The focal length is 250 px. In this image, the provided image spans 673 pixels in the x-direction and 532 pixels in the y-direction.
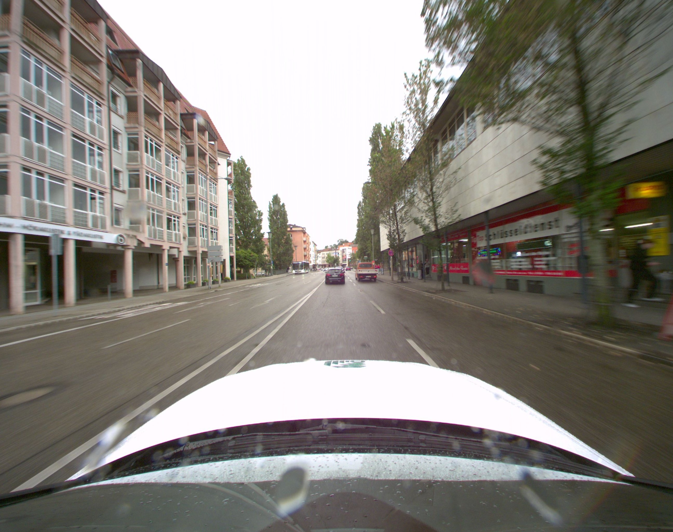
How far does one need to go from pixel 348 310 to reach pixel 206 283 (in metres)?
23.9

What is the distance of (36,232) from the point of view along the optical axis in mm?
12109

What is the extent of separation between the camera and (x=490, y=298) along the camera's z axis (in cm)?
1006

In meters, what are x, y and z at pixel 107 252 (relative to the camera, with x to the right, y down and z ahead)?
(-18.25, -0.93, 19.67)

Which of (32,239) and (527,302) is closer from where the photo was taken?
(527,302)

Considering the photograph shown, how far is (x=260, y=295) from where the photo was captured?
52.4 ft

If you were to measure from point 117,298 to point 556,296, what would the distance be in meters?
26.1

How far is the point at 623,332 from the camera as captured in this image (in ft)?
16.1

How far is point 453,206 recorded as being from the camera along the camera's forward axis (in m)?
13.0

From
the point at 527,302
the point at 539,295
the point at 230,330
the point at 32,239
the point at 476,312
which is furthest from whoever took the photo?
the point at 32,239

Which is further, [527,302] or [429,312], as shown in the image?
[527,302]

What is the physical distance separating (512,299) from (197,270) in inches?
1076

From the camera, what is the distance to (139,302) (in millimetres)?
15378

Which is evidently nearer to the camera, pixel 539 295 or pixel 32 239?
pixel 539 295

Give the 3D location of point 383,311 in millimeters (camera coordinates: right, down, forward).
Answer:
(1446, 1594, 8588)

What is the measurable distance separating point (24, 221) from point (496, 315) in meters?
20.0

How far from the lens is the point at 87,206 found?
15921 millimetres

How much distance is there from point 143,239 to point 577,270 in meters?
25.3

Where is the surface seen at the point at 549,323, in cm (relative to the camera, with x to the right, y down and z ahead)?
(489, 137, 590)

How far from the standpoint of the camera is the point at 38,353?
5.58 meters

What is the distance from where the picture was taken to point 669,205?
706cm

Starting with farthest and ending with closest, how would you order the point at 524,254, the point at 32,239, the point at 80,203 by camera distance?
the point at 80,203 > the point at 32,239 > the point at 524,254

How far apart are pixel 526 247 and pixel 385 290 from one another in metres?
7.64
